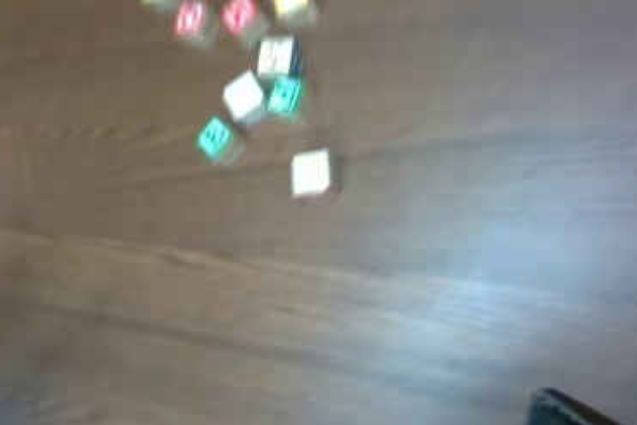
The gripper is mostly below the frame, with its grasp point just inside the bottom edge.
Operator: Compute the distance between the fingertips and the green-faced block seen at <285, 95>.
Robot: Approximately 40.4 centimeters.
